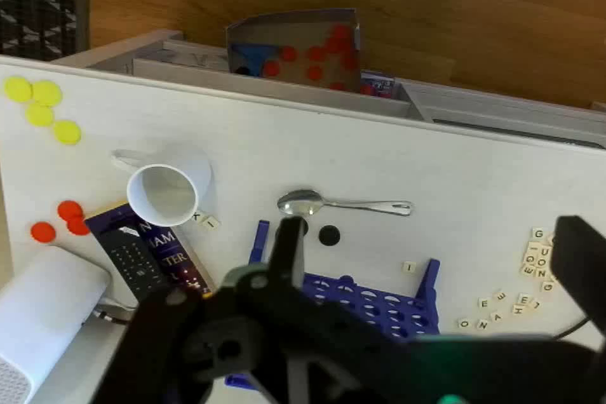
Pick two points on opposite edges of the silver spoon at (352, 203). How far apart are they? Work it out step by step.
Actual span ~ 19.1 cm
Endpoints: (277, 203), (411, 203)
Span in the image = 411 - 277 = 134 px
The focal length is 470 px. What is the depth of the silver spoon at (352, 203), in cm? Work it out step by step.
Distance = focal length * actual span / span in the image = 470 * 19.1 / 134 = 67.0 cm
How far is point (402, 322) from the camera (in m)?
0.60
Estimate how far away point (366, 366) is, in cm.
8.1
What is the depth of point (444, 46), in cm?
116.5
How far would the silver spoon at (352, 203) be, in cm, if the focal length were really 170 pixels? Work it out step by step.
Distance = focal length * actual span / span in the image = 170 * 19.1 / 134 = 24.2 cm
